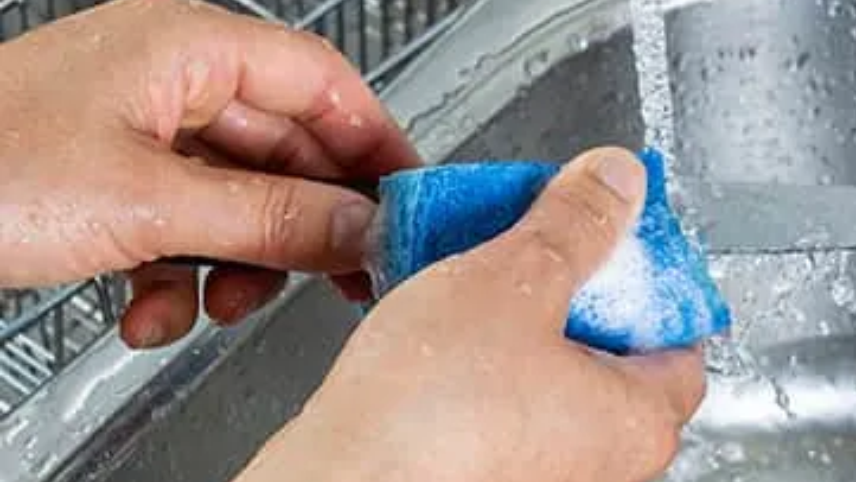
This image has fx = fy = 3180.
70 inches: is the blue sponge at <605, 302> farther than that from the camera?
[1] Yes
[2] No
2

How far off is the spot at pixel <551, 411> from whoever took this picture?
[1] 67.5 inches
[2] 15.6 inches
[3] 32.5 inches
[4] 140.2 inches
3

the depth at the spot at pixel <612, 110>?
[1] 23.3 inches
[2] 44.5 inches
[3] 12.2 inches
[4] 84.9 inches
2

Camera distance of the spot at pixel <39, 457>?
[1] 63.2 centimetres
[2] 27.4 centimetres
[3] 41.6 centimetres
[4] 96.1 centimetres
4

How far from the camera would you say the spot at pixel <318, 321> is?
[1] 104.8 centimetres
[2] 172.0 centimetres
1

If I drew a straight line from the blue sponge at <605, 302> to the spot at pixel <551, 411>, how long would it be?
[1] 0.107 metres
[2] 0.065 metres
2

